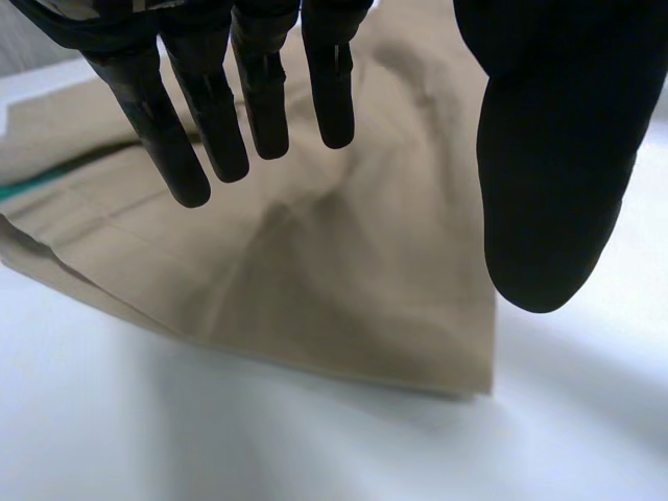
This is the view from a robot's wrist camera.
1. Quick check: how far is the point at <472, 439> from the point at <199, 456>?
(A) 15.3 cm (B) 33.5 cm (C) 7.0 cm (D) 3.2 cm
A
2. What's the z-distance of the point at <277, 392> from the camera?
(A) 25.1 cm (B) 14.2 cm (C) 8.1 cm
A
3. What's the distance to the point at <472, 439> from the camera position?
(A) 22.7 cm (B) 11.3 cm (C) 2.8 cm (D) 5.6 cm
A
